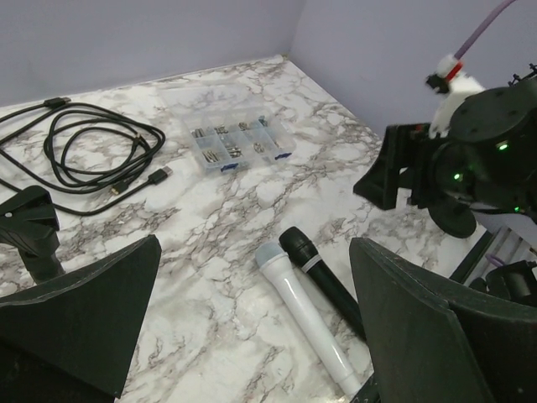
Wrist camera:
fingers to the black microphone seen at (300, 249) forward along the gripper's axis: 7.6 inches.
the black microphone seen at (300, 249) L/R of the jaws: Right.
